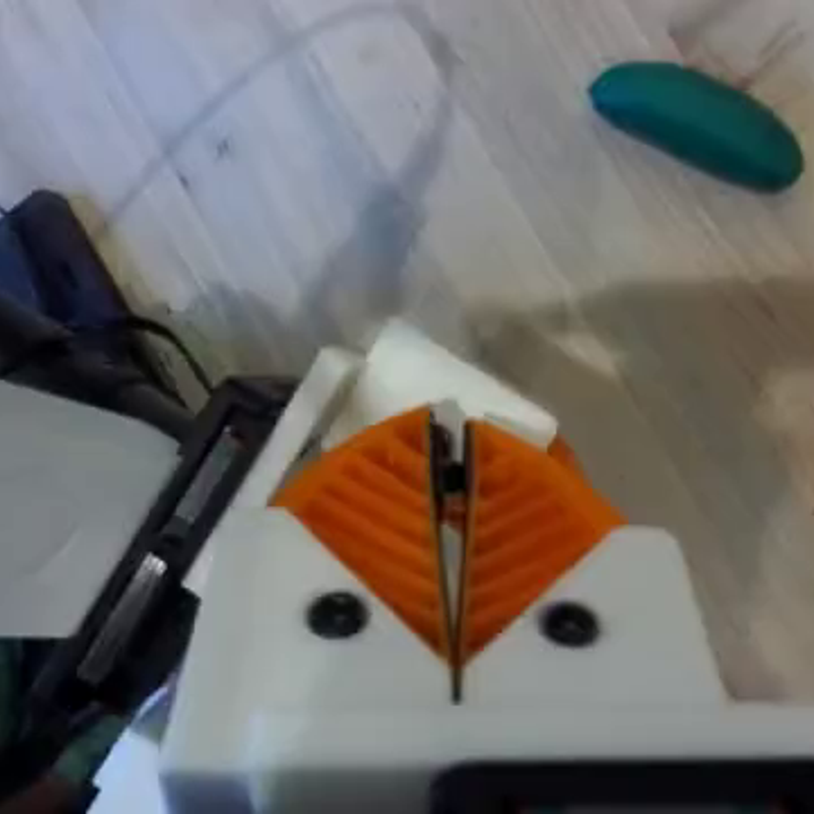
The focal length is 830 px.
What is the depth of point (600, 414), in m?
0.37
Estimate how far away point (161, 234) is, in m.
0.41
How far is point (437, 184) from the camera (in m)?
0.38
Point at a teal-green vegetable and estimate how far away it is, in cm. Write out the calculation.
Pixel: (683, 111)
Edge pixels: (605, 73), (801, 171)
Span in pixels = √((801 − 605)² + (171 − 73)²) = 219 px
True span ≈ 8.8 cm
Distance from the camera = focal length × true span / span in pixels = 830 × 8.8 / 219 = 33.4 cm
